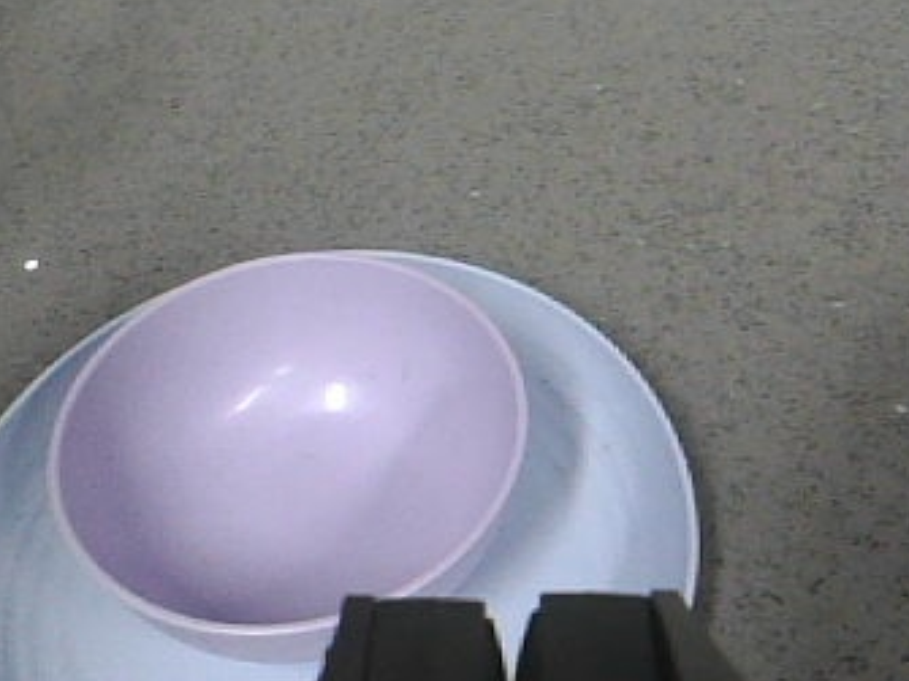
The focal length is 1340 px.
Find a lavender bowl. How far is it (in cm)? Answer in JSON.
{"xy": [297, 435], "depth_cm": 43.1}
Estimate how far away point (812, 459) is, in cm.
43.7
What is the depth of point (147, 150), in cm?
55.6
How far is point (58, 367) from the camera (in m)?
0.44
